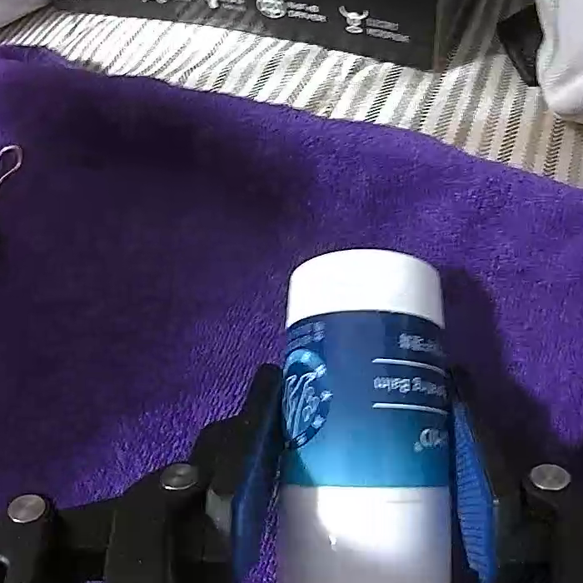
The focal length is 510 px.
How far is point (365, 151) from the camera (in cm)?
12.3
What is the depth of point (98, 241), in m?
0.151
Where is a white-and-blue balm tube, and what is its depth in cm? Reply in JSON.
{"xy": [364, 481], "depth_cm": 8.3}
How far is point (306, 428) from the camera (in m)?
0.091
